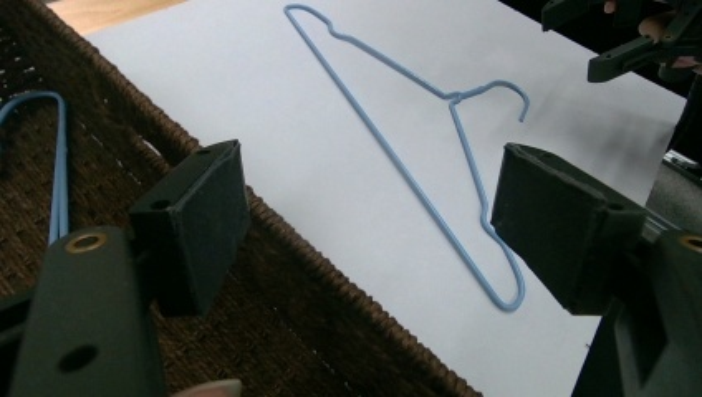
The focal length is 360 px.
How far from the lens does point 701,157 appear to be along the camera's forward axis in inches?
50.85

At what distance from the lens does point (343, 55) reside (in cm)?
38.4

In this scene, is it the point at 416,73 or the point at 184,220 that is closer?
the point at 184,220

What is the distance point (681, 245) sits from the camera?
6.6 centimetres

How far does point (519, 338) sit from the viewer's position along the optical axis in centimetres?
24.4

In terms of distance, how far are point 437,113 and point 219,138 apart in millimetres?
209

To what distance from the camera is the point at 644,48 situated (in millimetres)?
271

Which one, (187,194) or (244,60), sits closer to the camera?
(187,194)

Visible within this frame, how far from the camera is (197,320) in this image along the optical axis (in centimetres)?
21.1

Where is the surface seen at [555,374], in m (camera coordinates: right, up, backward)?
(0.136, -0.117, -0.235)

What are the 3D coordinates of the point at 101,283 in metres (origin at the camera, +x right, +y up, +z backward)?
(-0.042, -0.015, -0.060)

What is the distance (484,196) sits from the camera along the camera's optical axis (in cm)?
30.7

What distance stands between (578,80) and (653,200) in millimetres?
1141

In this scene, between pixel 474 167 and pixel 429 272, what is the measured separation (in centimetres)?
11.6

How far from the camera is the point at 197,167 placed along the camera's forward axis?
0.088 m

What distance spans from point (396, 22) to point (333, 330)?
40.3cm

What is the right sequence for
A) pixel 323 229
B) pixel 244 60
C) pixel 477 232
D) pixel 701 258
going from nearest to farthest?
pixel 701 258 → pixel 323 229 → pixel 477 232 → pixel 244 60
